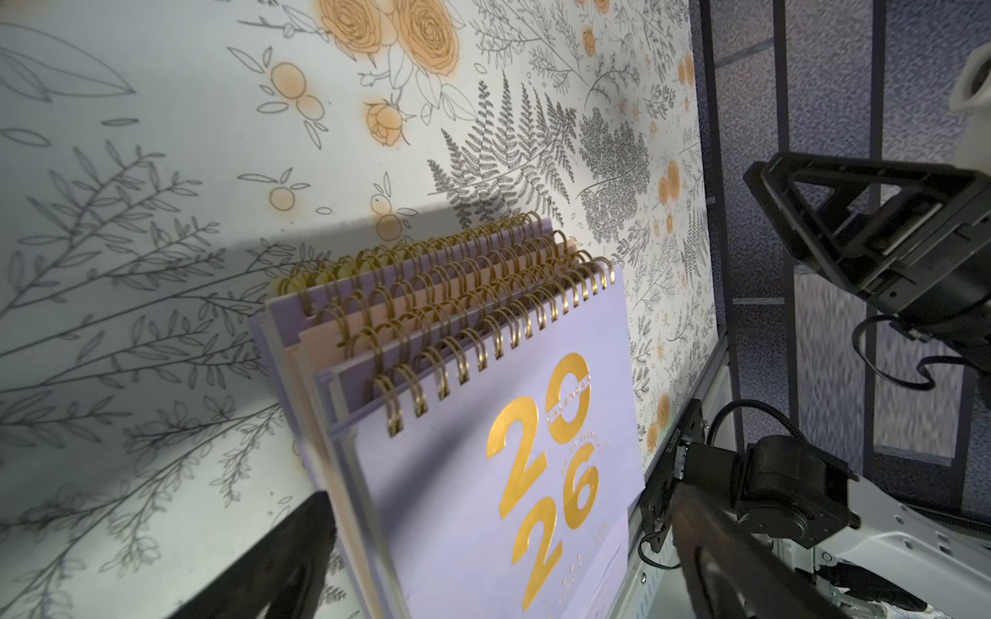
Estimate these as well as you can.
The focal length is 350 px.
Prompt: how far left-right is the lilac cover at (425, 482) relative to the hand
Response: left 2.1 centimetres

